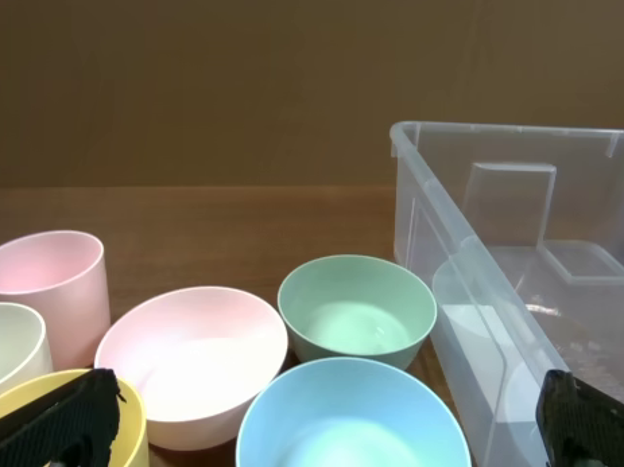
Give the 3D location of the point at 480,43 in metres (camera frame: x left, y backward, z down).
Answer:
(-0.215, -0.548, -0.242)

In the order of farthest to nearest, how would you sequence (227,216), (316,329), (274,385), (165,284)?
(227,216), (165,284), (316,329), (274,385)

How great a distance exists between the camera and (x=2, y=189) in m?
0.581

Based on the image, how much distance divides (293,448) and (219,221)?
31.3cm

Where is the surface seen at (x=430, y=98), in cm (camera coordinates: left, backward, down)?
(-15.9, -57.9, -18.0)

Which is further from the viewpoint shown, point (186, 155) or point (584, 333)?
point (186, 155)

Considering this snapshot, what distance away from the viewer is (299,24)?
52.1 centimetres

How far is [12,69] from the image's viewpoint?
1.707 ft

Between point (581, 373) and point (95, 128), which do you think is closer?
point (581, 373)

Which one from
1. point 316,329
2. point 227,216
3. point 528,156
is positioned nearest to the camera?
point 316,329

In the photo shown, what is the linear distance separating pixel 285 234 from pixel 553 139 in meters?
0.304

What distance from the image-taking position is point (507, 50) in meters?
0.554

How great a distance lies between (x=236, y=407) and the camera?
241 mm

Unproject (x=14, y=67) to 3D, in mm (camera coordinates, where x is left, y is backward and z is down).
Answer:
(345, -520, -192)

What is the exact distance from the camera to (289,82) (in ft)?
1.816

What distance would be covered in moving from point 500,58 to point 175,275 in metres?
0.482

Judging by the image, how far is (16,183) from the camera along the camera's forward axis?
58.7 centimetres

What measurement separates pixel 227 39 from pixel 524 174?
0.372m

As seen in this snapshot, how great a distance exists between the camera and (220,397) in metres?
0.300

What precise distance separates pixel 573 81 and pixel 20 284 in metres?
0.671

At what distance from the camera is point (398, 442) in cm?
26.4

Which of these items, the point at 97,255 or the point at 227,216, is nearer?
the point at 97,255

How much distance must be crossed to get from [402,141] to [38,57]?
17.14 inches
